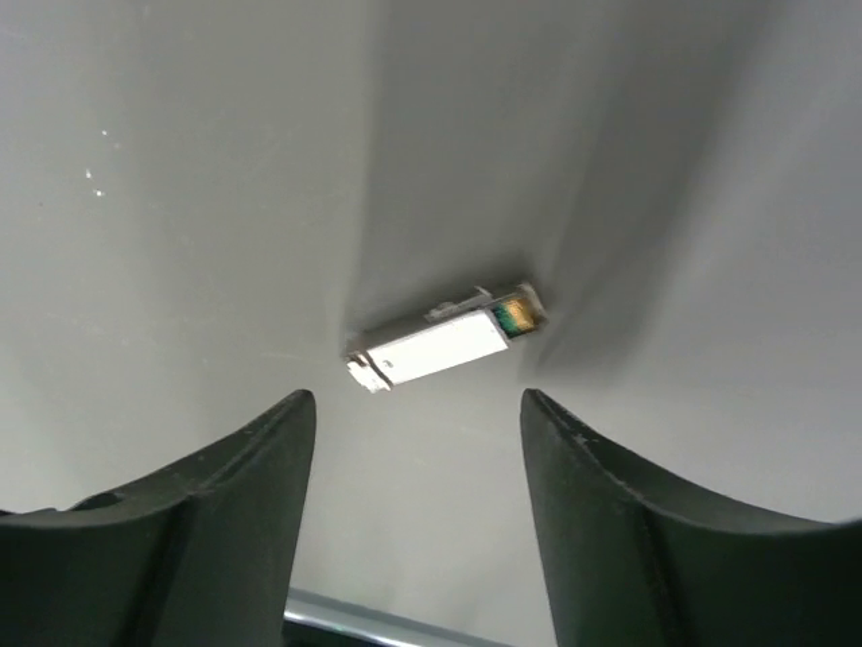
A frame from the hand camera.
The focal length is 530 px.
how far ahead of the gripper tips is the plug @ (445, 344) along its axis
About 1.0 cm, forward only.
